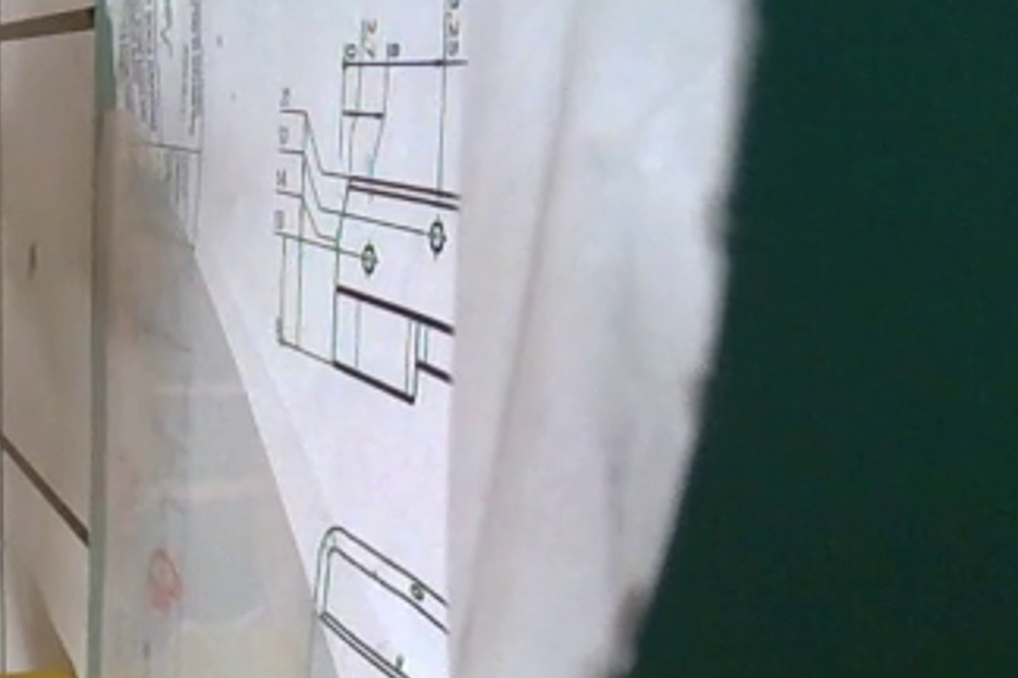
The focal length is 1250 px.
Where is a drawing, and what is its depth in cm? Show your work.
Pixel: (362, 186)
Endpoints: (360, 382), (373, 18)
Apparent size = √((373 − 360)² + (382 − 18)²) = 364 px
True size ≈ 3.8 cm
Distance from the camera = focal length × true size / apparent size = 1250 × 3.8 / 364 = 13.0 cm
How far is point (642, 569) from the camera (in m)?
0.10
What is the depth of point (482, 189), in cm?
11.4
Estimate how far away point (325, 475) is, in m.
0.15
